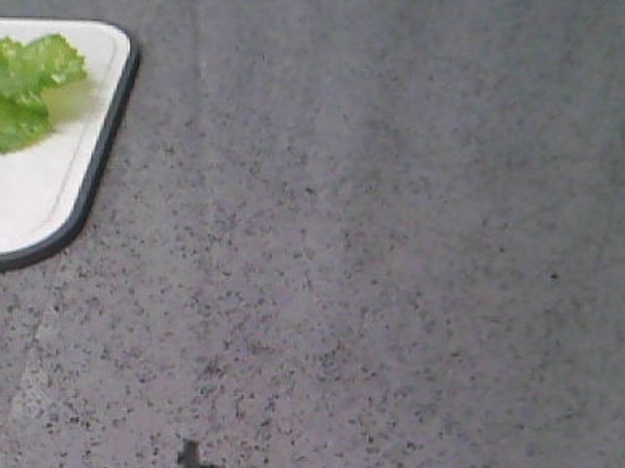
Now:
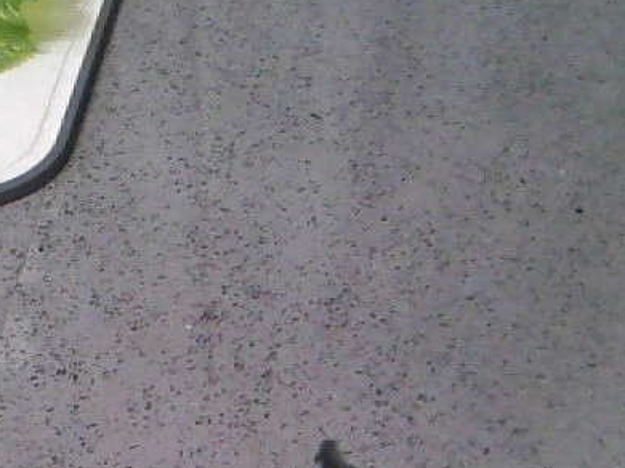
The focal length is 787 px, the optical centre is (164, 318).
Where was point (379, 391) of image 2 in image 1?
[370, 439]
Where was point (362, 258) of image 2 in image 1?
[354, 318]
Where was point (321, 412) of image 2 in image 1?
[316, 458]
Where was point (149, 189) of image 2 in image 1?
[157, 255]
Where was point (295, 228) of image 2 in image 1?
[292, 290]
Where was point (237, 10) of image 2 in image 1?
[238, 96]
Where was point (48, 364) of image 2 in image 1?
[62, 413]
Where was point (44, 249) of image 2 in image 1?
[59, 308]
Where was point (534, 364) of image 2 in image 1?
[514, 415]
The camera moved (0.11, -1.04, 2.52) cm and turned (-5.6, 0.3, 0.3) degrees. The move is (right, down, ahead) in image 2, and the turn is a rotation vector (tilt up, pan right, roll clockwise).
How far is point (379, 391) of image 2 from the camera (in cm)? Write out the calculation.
Match in image 1: (370, 439)
Lens distortion: small
Without the rotation = (370, 439) rotated by (5.6, -0.3, -0.3) degrees = (364, 360)
Parallax in y = 360 - 391 = -31 px
Pixels from centre = 360 - 318 = 42 px
Depth = (focal length * move down - pixels from centre * move ahead) / parallax = (787 * (-1.04) - 42 * 2.52) / (-31) = (-818.48 - 105.84) / (-31) = -924.32 / (-31) = 29.8 cm
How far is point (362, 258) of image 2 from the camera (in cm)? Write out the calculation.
Match in image 1: (354, 318)
Lens distortion: small
Without the rotation = (354, 318) rotated by (5.6, -0.3, -0.3) degrees = (350, 240)
Parallax in y = 240 - 258 = -18 px
Pixels from centre = 240 - 318 = -78 px
Depth = (focal length * move down - pixels from centre * move ahead) / parallax = (787 * (-1.04) - (-78) * 2.52) / (-18) = (-818.48 - (-196.56)) / (-18) = -621.92 / (-18) = 34.6 cm
